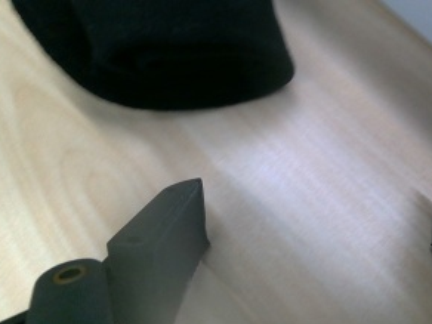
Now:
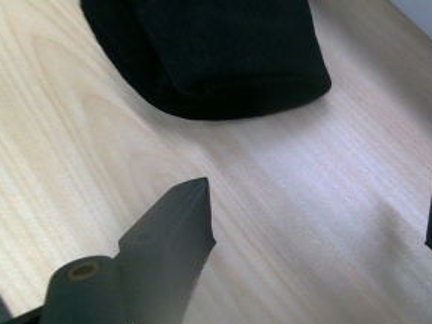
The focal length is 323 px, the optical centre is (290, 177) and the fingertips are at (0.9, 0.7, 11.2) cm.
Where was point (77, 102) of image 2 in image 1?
[8, 93]
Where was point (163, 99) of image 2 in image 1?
[100, 83]
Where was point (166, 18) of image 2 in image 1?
out of view
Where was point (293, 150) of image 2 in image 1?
[253, 145]
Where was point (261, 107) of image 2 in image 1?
[215, 95]
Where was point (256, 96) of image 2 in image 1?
[207, 80]
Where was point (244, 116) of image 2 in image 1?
[197, 106]
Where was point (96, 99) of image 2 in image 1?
[31, 89]
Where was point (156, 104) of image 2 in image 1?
[93, 89]
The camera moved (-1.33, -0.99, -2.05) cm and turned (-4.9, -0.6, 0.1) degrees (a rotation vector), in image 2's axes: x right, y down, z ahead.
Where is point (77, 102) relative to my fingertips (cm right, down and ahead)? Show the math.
Match in image 1: (8, 93)
Lens distortion: small
With the camera's turn undone = (8, 93) rotated by (4.9, 0.6, -0.1) degrees = (6, 64)
Shift in x = 6 - 77 = -71 px
Pixels from centre = 6 - 290 = -284 px
Depth = (focal length · move right - pixels from centre · move ahead) / shift = (323 · (-1.33) - (-284) · (-2.05)) / (-71) = (-429.59 - 582.2) / (-71) = -1011.79 / (-71) = 14.3 cm
Right of the camera = (x - centre x) · depth / focal length = (77 - 290) · 14.3 / 323 = -9.4 cm
Down from the camera = (y - centre y) · depth / focal length = (102 - 177) · 14.3 / 323 = -3.3 cm
From the fingertips = (right, down, depth) - fingertips = (-9.4, -3.3, 14.3) - (0.9, 0.7, 11.2) = (-10.3, -4.0, 3.1) cm
Between the fingers? no
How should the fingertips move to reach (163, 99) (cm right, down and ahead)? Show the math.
Match in image 1: (100, 83)
Lens distortion: small
With the camera's turn undone = (100, 83) rotated by (4.9, 0.6, -0.1) degrees = (99, 53)
Shift in x = 99 - 163 = -64 px
Pixels from centre = 99 - 290 = -191 px
Depth = (focal length · move right - pixels from centre · move ahead) / shift = (323 · (-1.33) - (-191) · (-2.05)) / (-64) = (-429.59 - 391.55) / (-64) = -821.14 / (-64) = 12.8 cm
Right of the camera = (x - centre x) · depth / focal length = (163 - 290) · 12.8 / 323 = -5.0 cm
Down from the camera = (y - centre y) · depth / focal length = (99 - 177) · 12.8 / 323 = -3.1 cm
From the fingertips = (right, down, depth) - fingertips = (-5.0, -3.1, 12.8) - (0.9, 0.7, 11.2) = (-5.9, -3.8, 1.6) cm
Between the fingers? no
